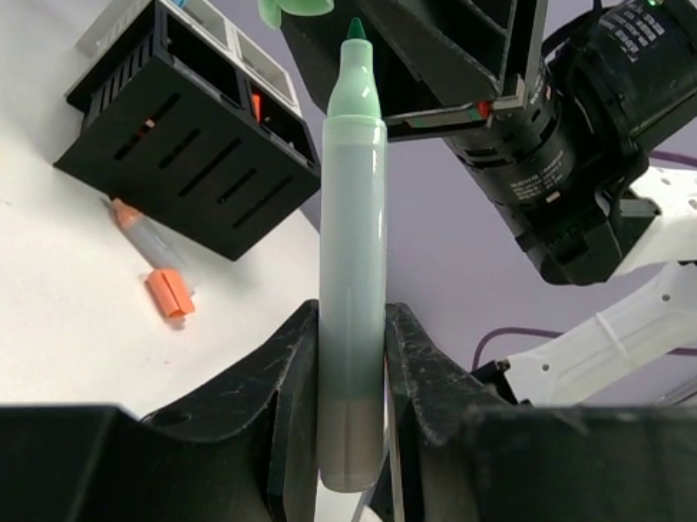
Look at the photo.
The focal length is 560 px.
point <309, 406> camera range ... 8cm
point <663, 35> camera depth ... 24cm
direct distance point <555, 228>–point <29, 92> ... 45cm
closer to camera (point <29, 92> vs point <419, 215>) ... point <29, 92>
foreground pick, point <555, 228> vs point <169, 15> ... point <555, 228>
